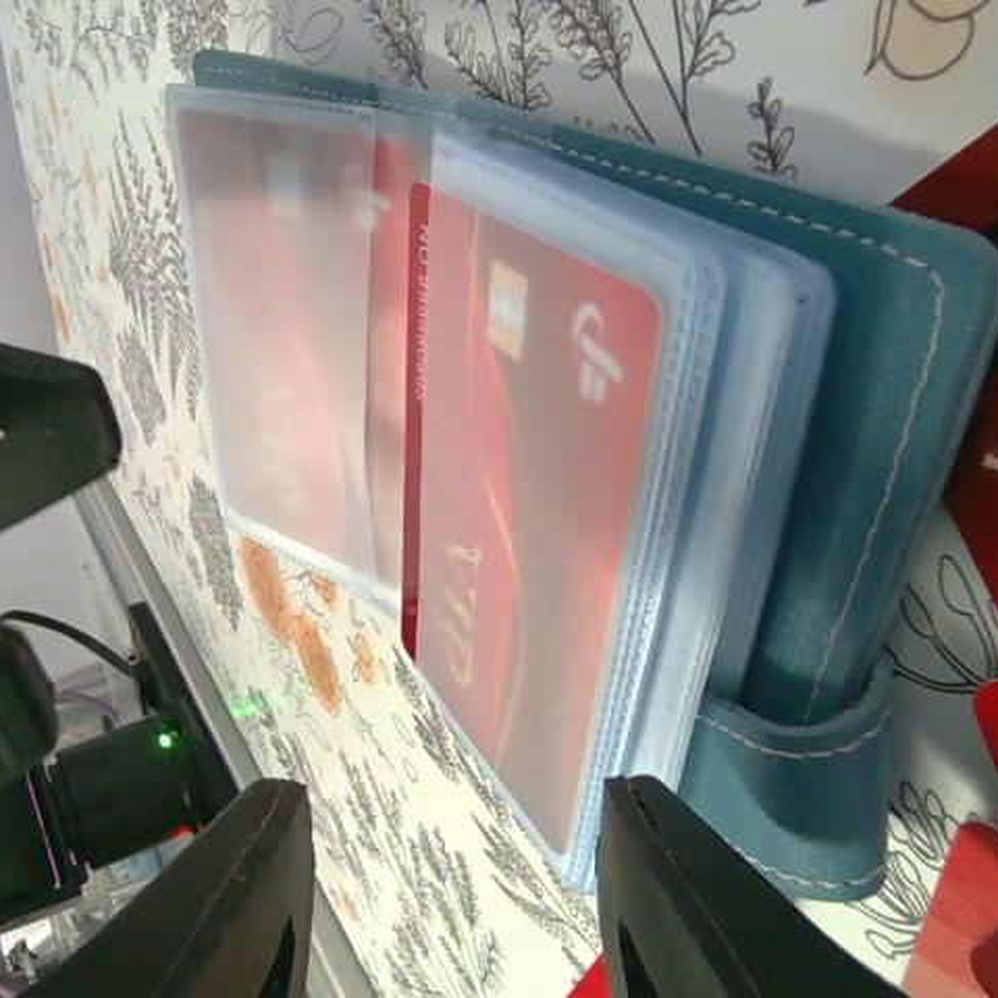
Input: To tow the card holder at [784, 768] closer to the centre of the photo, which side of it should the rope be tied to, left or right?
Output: left
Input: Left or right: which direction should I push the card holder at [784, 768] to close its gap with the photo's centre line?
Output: left
